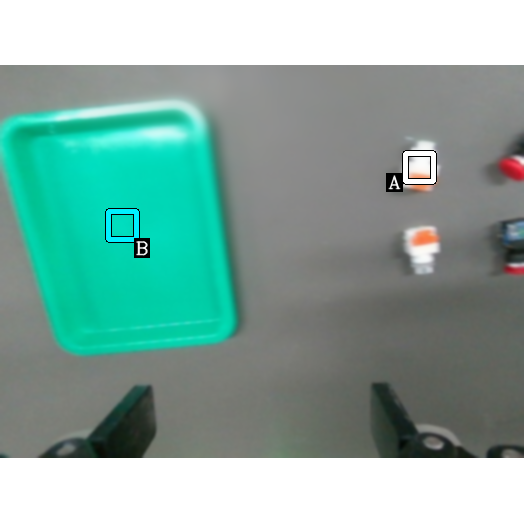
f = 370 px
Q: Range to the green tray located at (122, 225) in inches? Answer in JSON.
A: {"value_in": 20.5}
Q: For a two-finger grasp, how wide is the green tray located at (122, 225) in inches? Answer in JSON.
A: {"value_in": 10.6}
